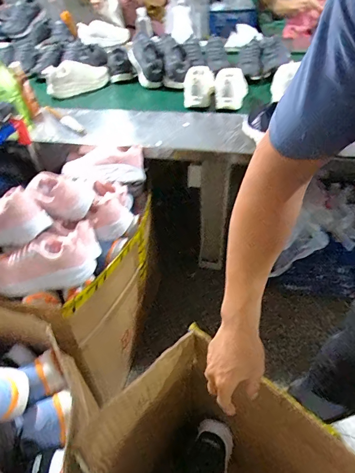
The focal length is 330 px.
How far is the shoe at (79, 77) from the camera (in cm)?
141.6
